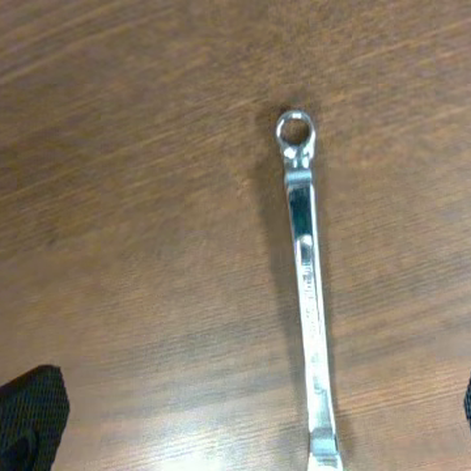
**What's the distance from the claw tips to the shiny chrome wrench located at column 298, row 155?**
9.9 cm away.

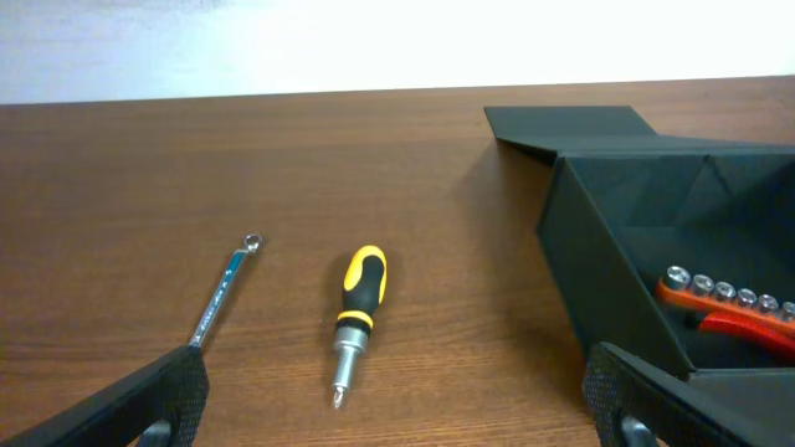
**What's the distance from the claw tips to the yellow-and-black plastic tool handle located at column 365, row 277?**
19.2 cm away.

